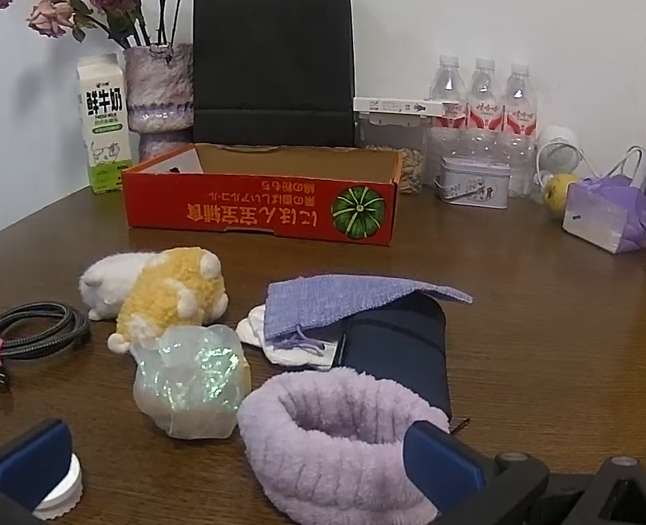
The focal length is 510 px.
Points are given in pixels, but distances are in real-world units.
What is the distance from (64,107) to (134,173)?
49.6 centimetres

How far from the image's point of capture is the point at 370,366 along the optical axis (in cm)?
27.6

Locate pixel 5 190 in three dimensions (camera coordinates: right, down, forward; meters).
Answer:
(-0.714, -0.180, 0.995)

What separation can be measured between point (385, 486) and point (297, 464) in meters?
0.036

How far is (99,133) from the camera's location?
756 millimetres

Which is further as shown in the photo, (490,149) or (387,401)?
(490,149)

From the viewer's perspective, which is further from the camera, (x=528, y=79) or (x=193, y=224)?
(x=528, y=79)

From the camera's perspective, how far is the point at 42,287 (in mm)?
439

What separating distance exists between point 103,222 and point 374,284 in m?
0.441

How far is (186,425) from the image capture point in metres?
0.240

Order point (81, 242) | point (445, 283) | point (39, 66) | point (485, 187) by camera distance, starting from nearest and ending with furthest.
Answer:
1. point (445, 283)
2. point (81, 242)
3. point (485, 187)
4. point (39, 66)

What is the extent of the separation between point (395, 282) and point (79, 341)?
0.237m

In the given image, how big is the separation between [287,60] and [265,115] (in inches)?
3.69

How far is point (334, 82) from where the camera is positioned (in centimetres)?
73.0

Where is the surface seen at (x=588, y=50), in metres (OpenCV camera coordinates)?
(0.476, -0.372, 0.754)

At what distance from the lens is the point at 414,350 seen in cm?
29.8

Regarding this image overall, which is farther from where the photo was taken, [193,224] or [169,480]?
[193,224]

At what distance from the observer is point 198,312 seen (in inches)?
13.09

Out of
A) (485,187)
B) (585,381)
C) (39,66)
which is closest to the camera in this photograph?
(585,381)

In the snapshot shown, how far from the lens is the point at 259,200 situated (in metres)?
0.565

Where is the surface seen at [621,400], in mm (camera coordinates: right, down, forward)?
(215, 90, 306)

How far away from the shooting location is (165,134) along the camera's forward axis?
794 mm

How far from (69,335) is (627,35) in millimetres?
956
